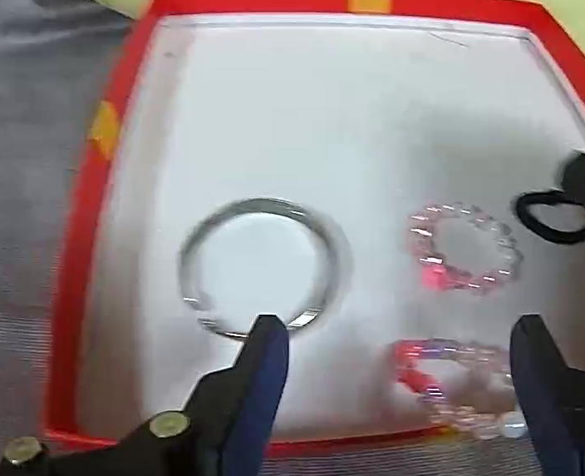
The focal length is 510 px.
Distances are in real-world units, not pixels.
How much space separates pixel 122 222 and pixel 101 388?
0.07 meters

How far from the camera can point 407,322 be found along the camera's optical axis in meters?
0.19

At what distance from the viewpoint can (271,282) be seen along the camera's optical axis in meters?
0.20

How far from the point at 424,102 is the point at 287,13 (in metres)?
0.11

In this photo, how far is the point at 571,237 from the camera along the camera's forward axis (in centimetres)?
20.5

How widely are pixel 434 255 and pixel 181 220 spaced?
0.354ft

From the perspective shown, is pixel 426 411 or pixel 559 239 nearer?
pixel 426 411

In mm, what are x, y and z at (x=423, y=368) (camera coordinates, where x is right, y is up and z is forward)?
(46, -48, 177)

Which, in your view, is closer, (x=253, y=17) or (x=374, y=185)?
(x=374, y=185)

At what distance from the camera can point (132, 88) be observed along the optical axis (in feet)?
0.84

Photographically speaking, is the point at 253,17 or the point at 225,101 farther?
the point at 253,17

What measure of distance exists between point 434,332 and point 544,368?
0.10m

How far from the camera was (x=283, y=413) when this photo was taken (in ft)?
0.56

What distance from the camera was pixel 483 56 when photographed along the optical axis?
0.29 m

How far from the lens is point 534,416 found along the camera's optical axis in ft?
0.29

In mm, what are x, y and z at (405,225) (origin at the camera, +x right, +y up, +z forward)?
(48, 5, 214)

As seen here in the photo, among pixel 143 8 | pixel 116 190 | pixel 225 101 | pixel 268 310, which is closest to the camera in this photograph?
pixel 268 310

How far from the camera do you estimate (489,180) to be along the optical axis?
231 millimetres

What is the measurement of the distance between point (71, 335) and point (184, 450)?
11.0 cm

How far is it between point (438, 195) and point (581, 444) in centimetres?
16.9

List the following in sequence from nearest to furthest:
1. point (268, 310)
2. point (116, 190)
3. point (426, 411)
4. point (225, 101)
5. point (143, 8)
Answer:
point (426, 411)
point (268, 310)
point (116, 190)
point (225, 101)
point (143, 8)

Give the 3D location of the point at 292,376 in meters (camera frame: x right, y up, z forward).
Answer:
(-0.001, -0.049, 0.178)

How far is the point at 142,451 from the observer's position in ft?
0.26
